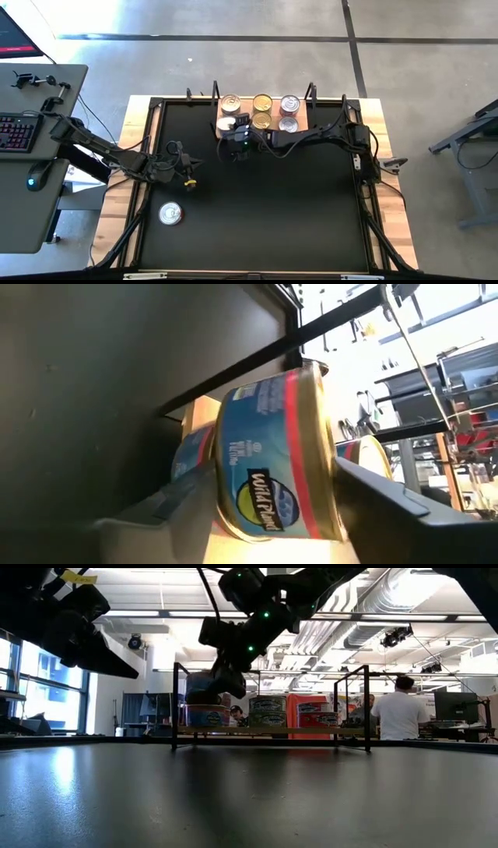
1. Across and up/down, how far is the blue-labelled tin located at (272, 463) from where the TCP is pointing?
4 millimetres left, 8 millimetres up
